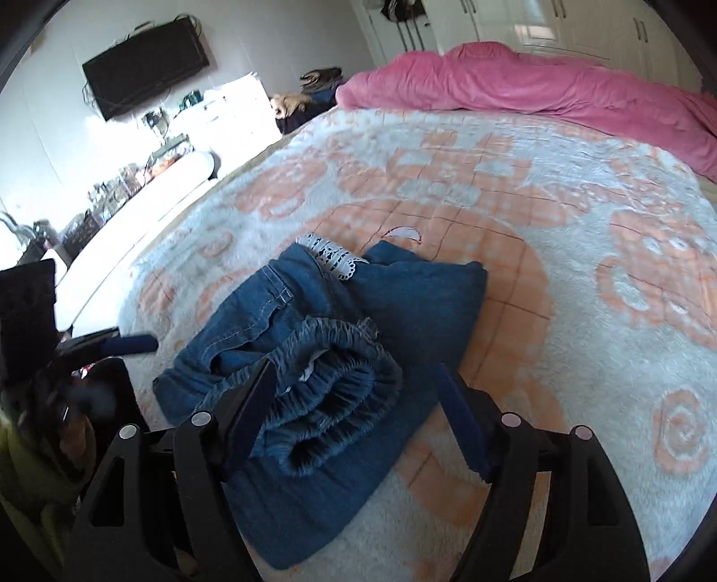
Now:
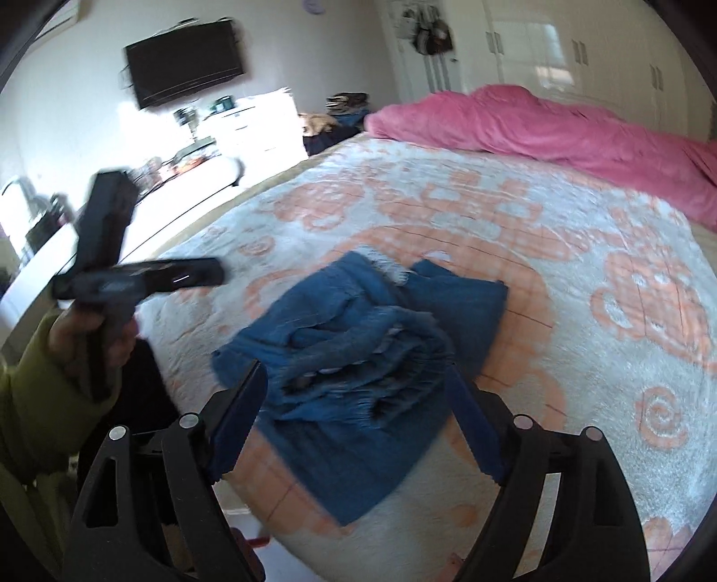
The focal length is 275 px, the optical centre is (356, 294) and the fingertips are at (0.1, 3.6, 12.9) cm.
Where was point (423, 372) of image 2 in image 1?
[368, 398]
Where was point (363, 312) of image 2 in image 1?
[291, 326]
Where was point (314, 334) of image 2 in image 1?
[239, 357]
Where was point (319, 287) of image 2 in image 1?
[253, 294]
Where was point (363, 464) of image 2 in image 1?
[299, 508]
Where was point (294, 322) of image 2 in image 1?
[220, 343]
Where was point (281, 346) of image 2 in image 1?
[207, 373]
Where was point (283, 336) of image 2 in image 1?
[209, 361]
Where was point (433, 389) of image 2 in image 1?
[377, 423]
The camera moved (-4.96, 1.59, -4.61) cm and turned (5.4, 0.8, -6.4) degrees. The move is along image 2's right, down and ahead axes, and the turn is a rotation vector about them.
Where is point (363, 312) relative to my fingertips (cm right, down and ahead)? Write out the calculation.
In image 1: (291, 326)
Lens distortion: small
With the camera's turn undone = (291, 326) rotated by (-5.4, -0.8, 6.4) degrees = (281, 345)
Shift in x = 281 - 363 = -82 px
Pixels from centre = 281 - 356 = -75 px
Depth = (focal length * move right - pixels from centre * move ahead) / shift = (275 * (-4.96) - (-75) * (-4.61)) / (-82) = (-1364 - 345.75) / (-82) = -1709.75 / (-82) = 20.9 cm
Right of the camera = (x - centre x) * depth / focal length = (363 - 356) * 20.9 / 275 = 0.5 cm
Down from the camera = (y - centre y) * depth / focal length = (312 - 294) * 20.9 / 275 = 1.4 cm
Offset = (right, down, depth) - fingertips = (0.5, 1.4, 20.9) - (0.1, 3.6, 12.9) = (0.4, -2.2, 8.0) cm
Would the fingertips close on that exact spot? no
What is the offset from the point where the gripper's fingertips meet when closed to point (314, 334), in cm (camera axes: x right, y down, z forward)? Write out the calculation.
In image 1: (239, 357)
Lens distortion: too large to triangulate
Depth by eye ~ 20.0 cm
Right of the camera = (x - centre x) * depth / focal length = (314 - 356) * 20.0 / 275 = -3.1 cm
Down from the camera = (y - centre y) * depth / focal length = (334 - 294) * 20.0 / 275 = 2.9 cm
Offset = (right, down, depth) - fingertips = (-3.1, 2.9, 20.0) - (0.1, 3.6, 12.9) = (-3.2, -0.7, 7.1) cm
Would the fingertips close on that exact spot? no
